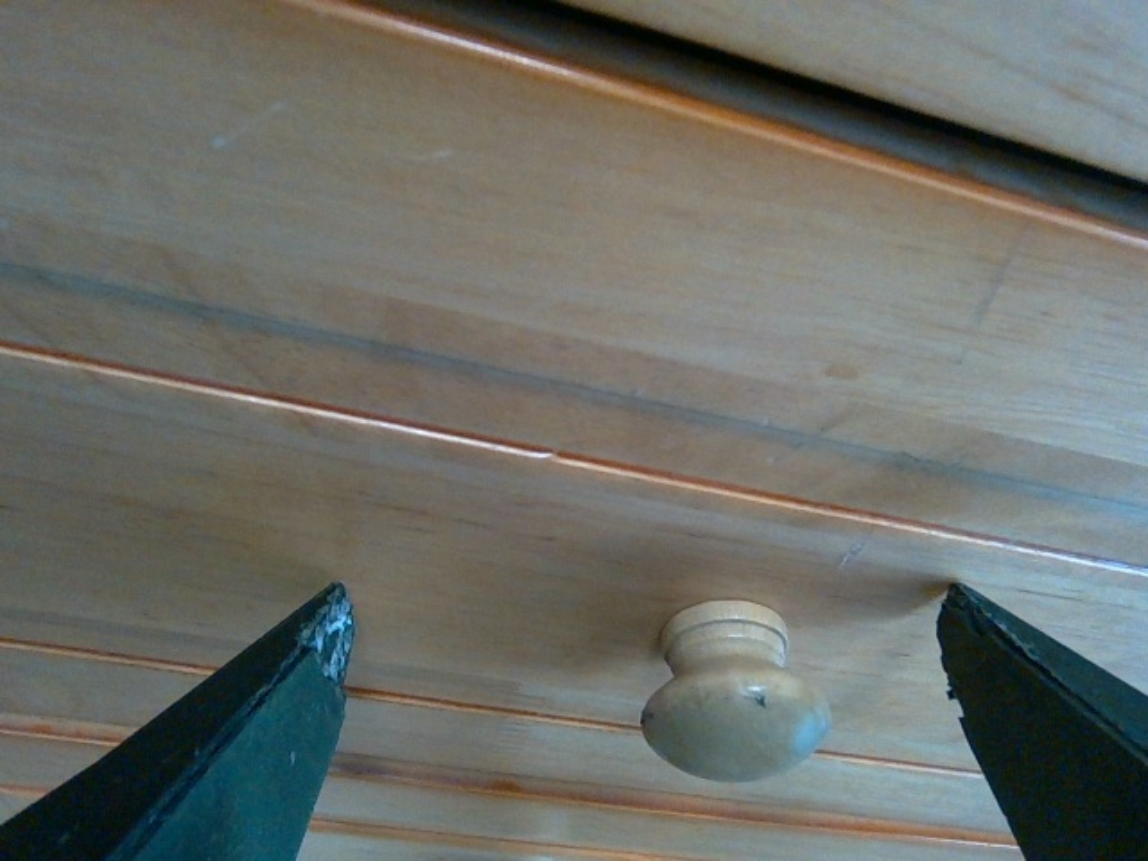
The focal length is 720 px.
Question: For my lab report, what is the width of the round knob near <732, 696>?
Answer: Somewhere near 2.2 centimeters.

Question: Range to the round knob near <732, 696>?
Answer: 9.0 centimeters.

